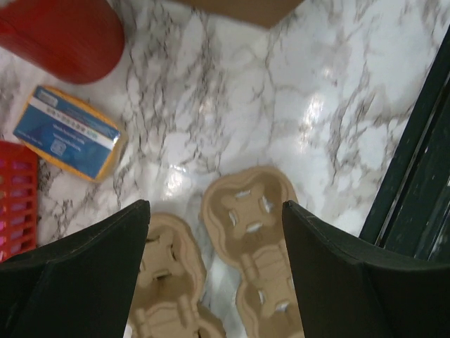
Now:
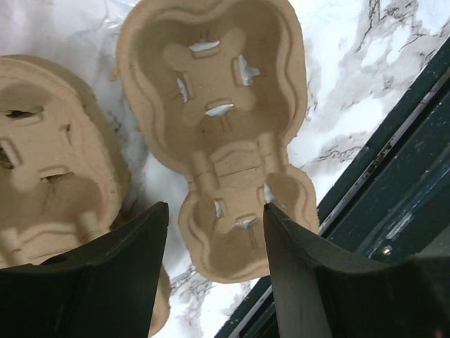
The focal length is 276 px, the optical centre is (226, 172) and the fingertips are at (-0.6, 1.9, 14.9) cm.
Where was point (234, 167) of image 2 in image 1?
[267, 261]
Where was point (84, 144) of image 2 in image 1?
[186, 253]
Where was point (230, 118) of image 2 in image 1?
[261, 232]
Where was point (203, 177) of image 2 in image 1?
[249, 270]
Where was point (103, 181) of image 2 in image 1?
[194, 273]
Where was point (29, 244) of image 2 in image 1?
[151, 317]
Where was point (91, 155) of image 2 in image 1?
[190, 258]
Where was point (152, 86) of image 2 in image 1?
[217, 219]
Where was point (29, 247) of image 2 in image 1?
[151, 319]
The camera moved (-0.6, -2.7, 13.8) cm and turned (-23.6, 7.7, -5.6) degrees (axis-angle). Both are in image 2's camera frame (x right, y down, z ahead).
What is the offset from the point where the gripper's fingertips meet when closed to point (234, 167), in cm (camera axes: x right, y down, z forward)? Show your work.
In image 1: (267, 261)
Lens distortion: small
Corrected for the turn = (267, 261) rotated by (23.6, -7.7, 5.6) degrees = (225, 146)
Shift in y = 146 - 167 = -21 px
Pixels from centre = 146 - 172 = -26 px
Depth = (focal length × move down - pixels from centre × move ahead) / shift = (276 × (-2.7) - (-26) × 13.8) / (-21) = (-745.2 - (-358.8)) / (-21) = -386.4 / (-21) = 18.4 cm
Right of the camera = (x - centre x) × depth / focal length = (234 - 226) × 18.4 / 276 = 0.5 cm
Down from the camera = (y - centre y) × depth / focal length = (167 - 172) × 18.4 / 276 = -0.3 cm
Offset = (right, down, depth) - fingertips = (0.5, -0.3, 18.4) - (-0.6, 1.9, 14.9) = (1.1, -2.2, 3.5) cm
Is that point where the fingertips would close? no
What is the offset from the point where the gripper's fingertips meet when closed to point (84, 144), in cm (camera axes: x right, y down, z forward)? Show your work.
In image 1: (186, 253)
Lens distortion: small
Corrected for the turn = (186, 253) rotated by (23.6, -7.7, 5.6) degrees = (146, 131)
Shift in x = 146 - 84 = 62 px
Pixels from centre = 146 - 226 = -80 px
Depth = (focal length × move right - pixels from centre × move ahead) / shift = (276 × (-0.6) - (-80) × 13.8) / 62 = (-165.6 - (-1104)) / 62 = 938.4 / 62 = 15.1 cm
Right of the camera = (x - centre x) × depth / focal length = (84 - 226) × 15.1 / 276 = -7.8 cm
Down from the camera = (y - centre y) × depth / focal length = (144 - 172) × 15.1 / 276 = -1.5 cm
Offset = (right, down, depth) - fingertips = (-7.8, -1.5, 15.1) - (-0.6, 1.9, 14.9) = (-7.2, -3.4, 0.2) cm
Is that point where the fingertips would close? no
